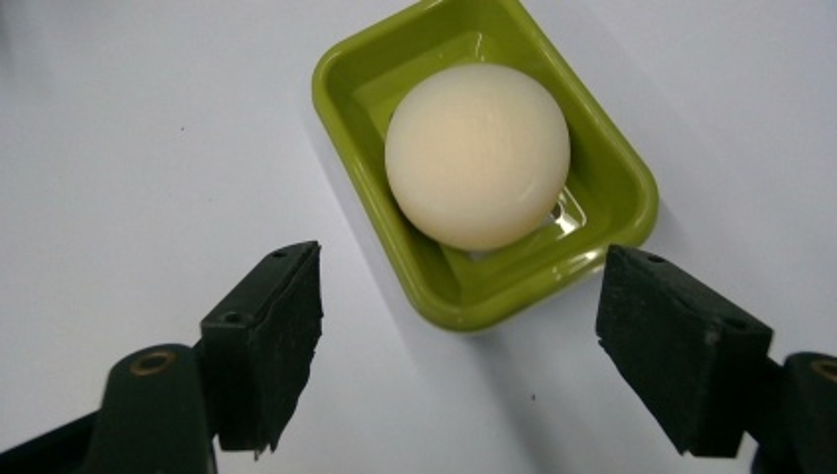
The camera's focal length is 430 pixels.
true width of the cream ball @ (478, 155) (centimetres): 6.5
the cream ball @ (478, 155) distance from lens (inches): 5.7
